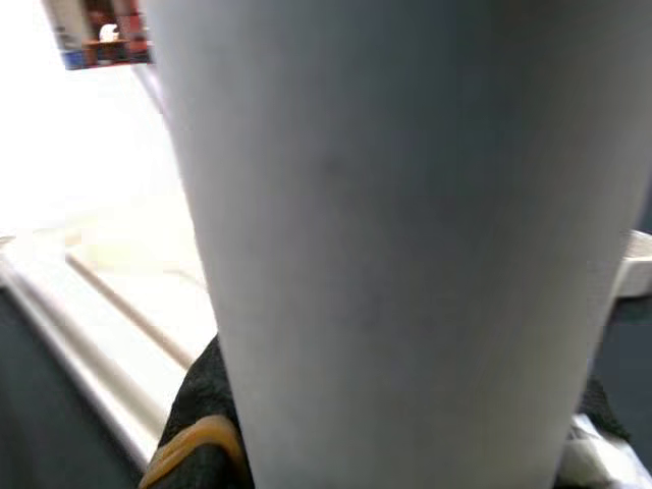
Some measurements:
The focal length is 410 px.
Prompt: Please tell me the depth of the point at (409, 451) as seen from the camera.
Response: 60mm

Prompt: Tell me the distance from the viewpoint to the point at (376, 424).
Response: 58mm

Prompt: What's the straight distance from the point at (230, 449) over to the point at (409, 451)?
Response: 27mm

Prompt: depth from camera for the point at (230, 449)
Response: 63mm

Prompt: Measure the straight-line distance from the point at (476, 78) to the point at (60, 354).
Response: 295mm

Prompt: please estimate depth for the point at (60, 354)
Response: 257mm

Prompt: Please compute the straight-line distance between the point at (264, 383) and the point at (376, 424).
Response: 17mm

